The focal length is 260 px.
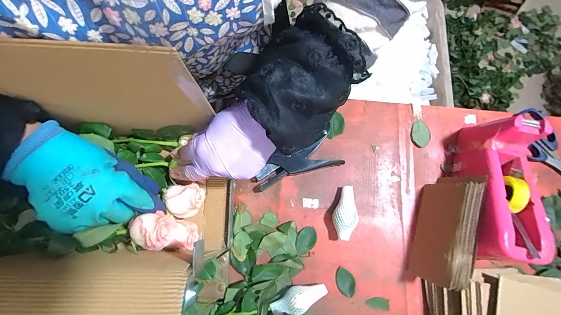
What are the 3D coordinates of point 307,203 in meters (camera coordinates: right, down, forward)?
(0.043, 0.074, 0.429)

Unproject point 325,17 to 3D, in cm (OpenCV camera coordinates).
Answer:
(4.1, -12.8, 24.2)

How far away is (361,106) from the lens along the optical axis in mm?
464

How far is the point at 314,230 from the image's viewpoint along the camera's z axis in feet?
1.379

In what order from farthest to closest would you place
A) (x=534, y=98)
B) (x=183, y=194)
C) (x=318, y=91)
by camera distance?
(x=534, y=98), (x=183, y=194), (x=318, y=91)

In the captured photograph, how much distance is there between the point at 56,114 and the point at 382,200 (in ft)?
1.491

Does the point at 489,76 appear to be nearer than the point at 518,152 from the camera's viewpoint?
No

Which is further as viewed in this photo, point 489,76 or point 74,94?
point 489,76

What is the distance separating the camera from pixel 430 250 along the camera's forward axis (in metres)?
0.378

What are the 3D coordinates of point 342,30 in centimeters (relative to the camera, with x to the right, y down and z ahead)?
(5.4, -11.2, 23.1)

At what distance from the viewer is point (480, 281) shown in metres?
0.353

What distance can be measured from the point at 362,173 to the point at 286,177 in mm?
127

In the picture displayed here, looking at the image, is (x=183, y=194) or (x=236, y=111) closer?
(x=236, y=111)

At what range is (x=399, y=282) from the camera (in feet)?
1.331

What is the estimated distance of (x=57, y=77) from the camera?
26.3cm

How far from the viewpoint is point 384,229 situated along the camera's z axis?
0.422m

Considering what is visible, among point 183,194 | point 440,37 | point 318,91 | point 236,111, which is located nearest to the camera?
point 318,91

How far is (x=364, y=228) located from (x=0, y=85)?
47.1cm

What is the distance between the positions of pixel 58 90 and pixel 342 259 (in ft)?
1.389

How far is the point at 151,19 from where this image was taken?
0.173 m

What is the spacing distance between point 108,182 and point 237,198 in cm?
18.8

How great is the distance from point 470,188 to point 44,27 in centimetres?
46.8

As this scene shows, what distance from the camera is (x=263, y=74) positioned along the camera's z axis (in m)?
0.248
